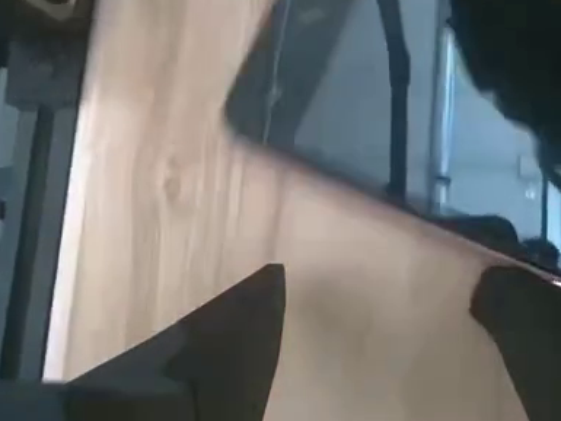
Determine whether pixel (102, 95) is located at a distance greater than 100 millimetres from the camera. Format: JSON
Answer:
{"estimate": true}
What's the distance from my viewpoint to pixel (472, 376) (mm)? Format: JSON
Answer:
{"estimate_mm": 99}
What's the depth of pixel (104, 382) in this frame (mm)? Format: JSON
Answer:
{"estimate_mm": 58}
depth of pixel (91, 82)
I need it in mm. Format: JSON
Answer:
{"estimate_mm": 140}
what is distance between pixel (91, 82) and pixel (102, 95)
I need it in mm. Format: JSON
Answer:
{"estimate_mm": 6}
